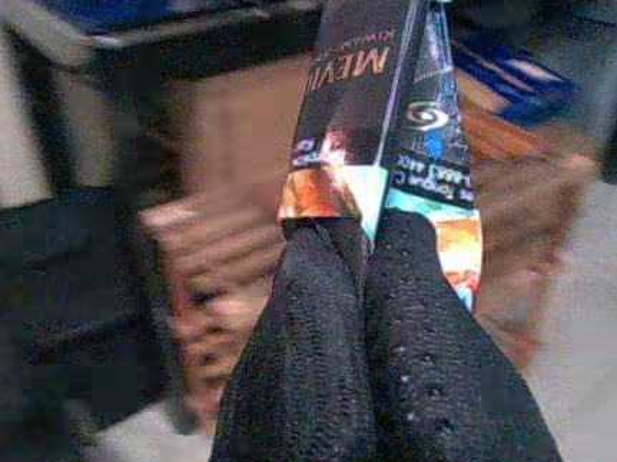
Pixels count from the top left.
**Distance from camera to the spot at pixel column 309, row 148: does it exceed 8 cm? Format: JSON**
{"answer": true}

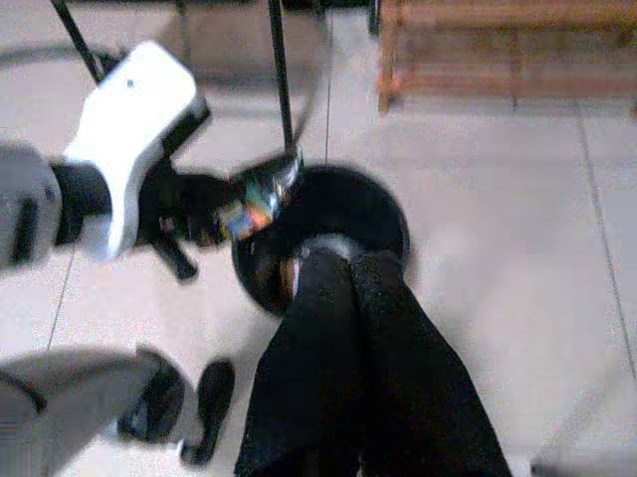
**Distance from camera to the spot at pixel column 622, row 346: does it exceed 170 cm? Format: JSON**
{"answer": false}

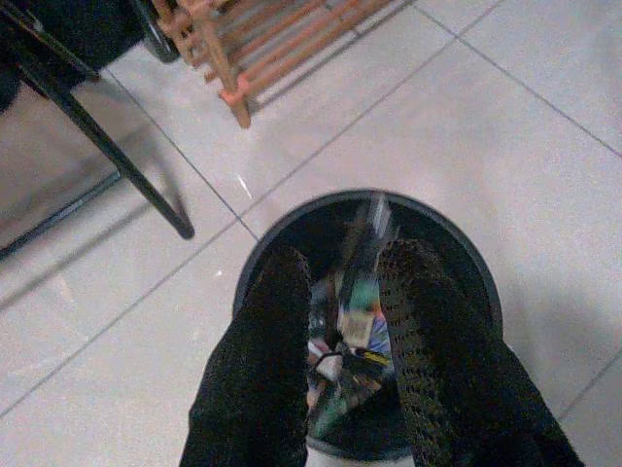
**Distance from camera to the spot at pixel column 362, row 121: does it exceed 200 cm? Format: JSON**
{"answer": false}

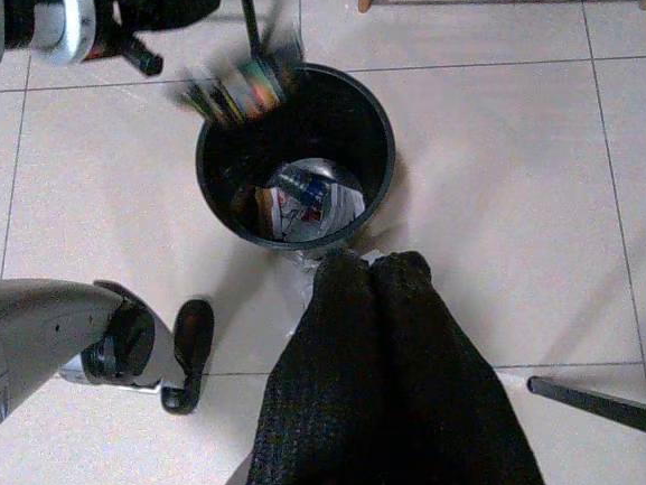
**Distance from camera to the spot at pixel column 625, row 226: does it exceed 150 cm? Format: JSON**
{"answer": false}

